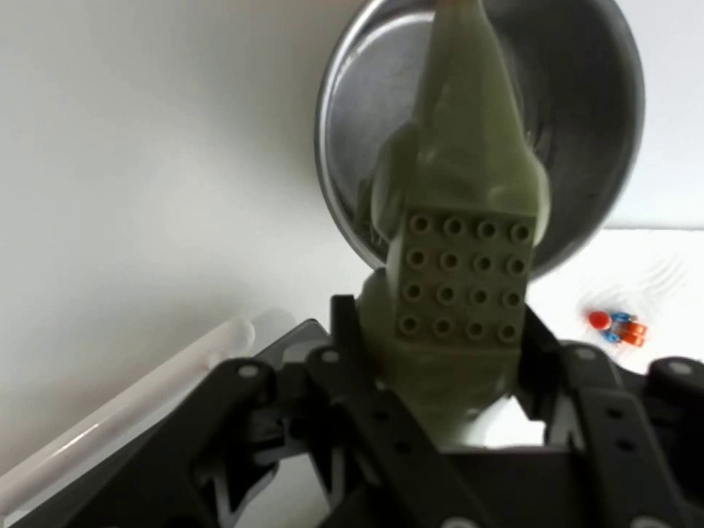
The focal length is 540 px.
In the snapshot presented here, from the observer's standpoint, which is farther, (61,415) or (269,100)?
(61,415)

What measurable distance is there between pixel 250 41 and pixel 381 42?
70 mm

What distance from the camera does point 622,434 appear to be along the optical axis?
0.305ft

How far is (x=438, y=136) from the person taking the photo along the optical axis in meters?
0.13

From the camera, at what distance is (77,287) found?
30.1cm

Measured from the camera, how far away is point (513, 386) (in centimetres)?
13.8

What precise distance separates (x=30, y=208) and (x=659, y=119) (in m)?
0.38

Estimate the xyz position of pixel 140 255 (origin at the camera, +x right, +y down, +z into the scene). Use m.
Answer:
(-0.121, -0.005, 0.302)

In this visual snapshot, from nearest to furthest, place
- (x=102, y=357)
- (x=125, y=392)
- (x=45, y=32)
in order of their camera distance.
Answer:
(x=45, y=32)
(x=125, y=392)
(x=102, y=357)

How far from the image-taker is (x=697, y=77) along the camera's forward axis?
344mm

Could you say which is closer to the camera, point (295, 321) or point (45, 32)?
point (45, 32)

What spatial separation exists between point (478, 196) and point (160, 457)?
90 millimetres

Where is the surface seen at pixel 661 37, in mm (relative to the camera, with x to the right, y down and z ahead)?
(185, -136, 332)

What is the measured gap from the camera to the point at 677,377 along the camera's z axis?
118 millimetres

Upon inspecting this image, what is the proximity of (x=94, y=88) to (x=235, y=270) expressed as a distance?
0.12 m

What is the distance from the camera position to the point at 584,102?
27.7 cm

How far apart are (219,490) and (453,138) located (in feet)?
0.31

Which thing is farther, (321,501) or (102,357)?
(321,501)

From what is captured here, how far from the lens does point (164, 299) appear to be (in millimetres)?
312

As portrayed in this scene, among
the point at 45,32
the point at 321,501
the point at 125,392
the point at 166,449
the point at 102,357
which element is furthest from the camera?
the point at 321,501

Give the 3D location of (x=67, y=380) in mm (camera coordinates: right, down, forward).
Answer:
(-170, 69, 314)

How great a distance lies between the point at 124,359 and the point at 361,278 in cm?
15.2

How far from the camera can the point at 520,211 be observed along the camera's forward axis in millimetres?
131
